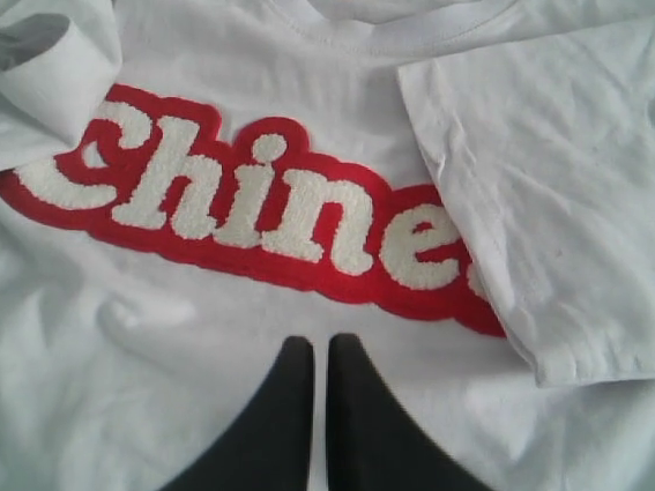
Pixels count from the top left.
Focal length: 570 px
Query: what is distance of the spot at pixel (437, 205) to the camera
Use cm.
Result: about 25.8 centimeters
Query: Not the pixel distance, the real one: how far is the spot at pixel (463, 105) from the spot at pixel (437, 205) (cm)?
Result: about 5.3 centimeters
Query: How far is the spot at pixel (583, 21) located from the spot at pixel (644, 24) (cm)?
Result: about 2.9 centimeters
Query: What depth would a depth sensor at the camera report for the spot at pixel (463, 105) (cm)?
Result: about 27.1 centimeters
